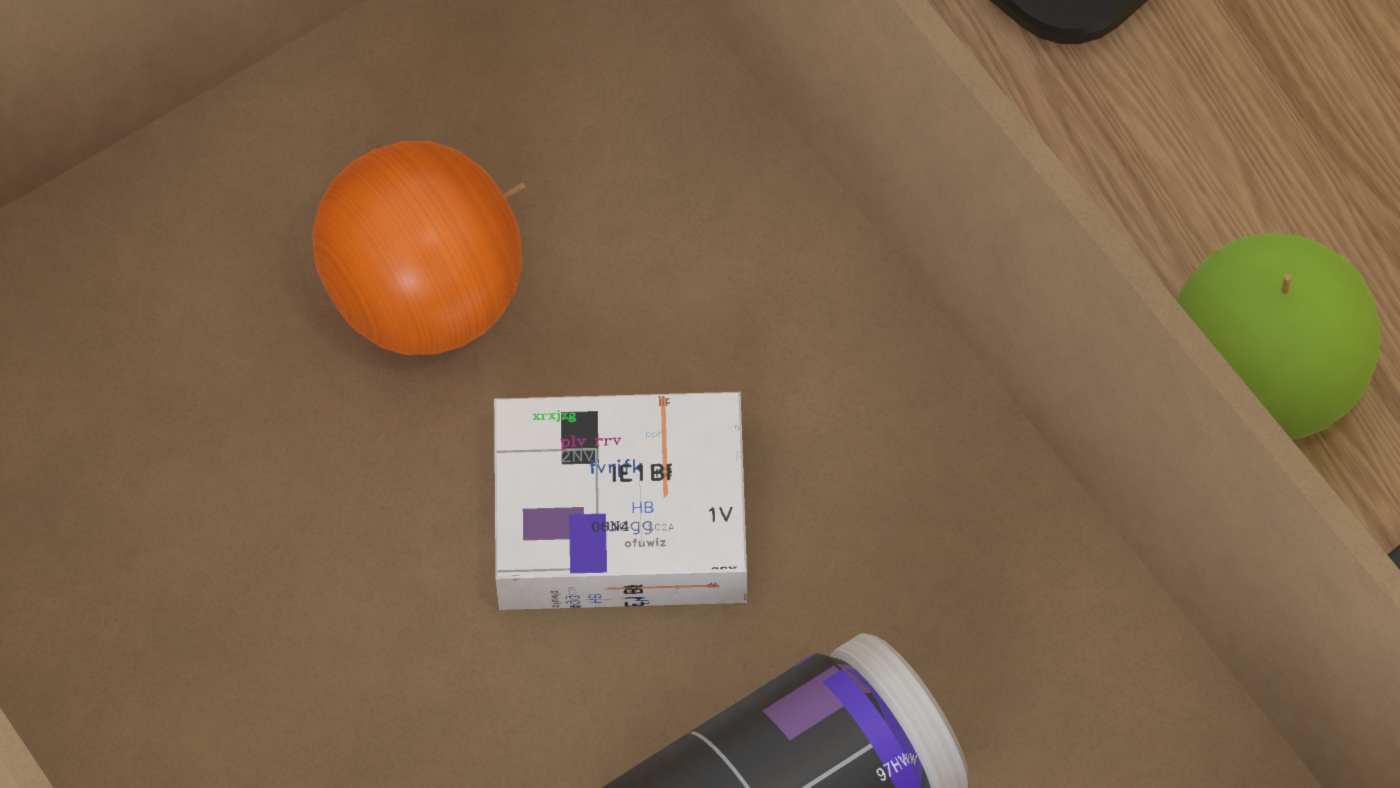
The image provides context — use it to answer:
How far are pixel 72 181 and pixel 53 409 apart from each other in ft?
0.314

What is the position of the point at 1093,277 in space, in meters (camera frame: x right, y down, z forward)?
(0.131, -0.039, 1.539)

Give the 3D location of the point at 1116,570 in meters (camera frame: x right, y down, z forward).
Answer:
(0.149, 0.063, 1.650)

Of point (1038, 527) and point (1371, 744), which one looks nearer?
point (1371, 744)

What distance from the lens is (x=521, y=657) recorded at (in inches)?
64.42

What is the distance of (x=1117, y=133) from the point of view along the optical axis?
173.8 centimetres

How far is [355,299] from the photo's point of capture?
164.3 cm

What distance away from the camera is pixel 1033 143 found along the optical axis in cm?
153.7

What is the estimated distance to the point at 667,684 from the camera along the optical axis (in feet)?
5.351

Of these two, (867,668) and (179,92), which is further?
(179,92)

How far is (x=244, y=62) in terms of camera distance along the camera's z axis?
1745 mm

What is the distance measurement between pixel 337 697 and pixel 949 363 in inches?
10.09

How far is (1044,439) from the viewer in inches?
65.86

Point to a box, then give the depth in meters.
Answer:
(619, 501), 1.633 meters

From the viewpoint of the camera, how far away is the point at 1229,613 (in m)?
1.599

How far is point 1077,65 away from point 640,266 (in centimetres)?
18.8

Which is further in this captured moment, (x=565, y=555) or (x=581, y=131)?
(x=581, y=131)

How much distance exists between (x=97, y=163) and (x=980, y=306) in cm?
34.0
